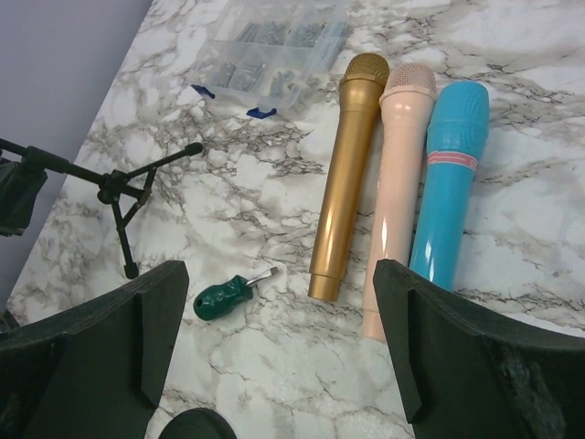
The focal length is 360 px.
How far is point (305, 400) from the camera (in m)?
0.31
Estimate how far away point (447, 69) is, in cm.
33.4
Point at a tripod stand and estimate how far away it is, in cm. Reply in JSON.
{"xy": [23, 178], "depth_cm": 39.7}
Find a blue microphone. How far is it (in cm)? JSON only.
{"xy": [460, 119], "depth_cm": 26.8}
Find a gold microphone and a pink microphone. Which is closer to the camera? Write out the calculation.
Gold microphone: at (364, 80), depth ≈ 32.6 cm
Pink microphone: at (407, 101), depth ≈ 29.5 cm
Compare the depths: 29.5 < 32.6
Closer to the camera: pink microphone
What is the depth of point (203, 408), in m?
0.36
